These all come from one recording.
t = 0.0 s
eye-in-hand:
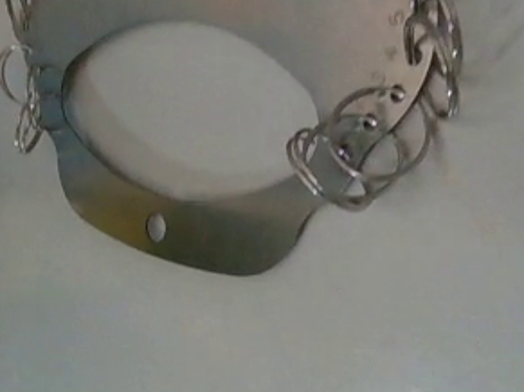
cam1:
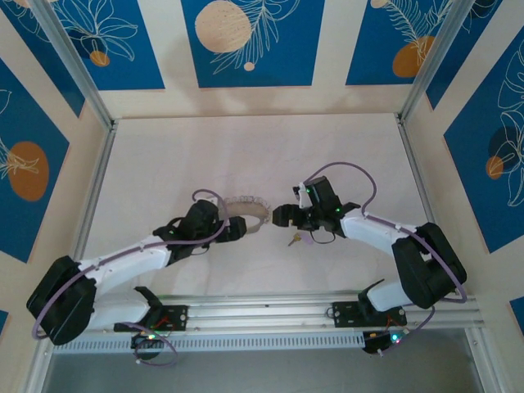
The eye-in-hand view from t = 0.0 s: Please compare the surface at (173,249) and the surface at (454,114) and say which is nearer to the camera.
the surface at (454,114)

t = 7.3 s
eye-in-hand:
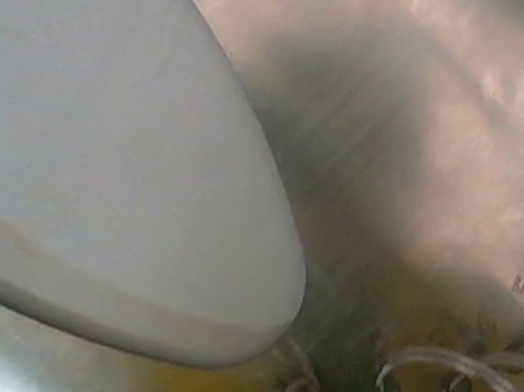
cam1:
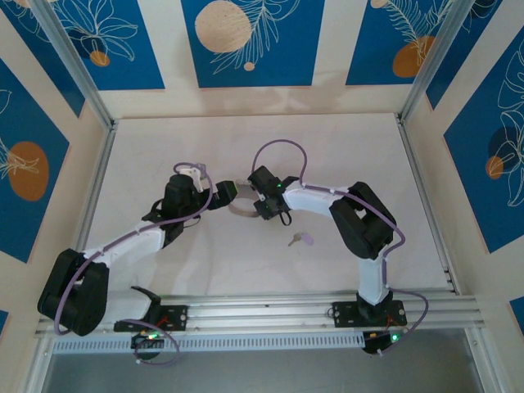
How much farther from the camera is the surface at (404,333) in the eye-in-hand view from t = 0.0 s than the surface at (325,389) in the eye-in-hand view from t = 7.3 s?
6.1 cm

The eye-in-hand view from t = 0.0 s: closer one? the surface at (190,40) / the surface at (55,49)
the surface at (190,40)

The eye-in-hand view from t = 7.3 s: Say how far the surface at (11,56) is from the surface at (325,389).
6.2 cm

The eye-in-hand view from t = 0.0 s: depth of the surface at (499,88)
14.1 cm

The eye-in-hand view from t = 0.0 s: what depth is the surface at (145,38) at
22.7 cm

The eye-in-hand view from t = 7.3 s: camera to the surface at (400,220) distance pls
9.6 cm

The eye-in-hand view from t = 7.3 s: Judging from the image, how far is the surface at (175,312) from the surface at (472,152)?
4.6 cm

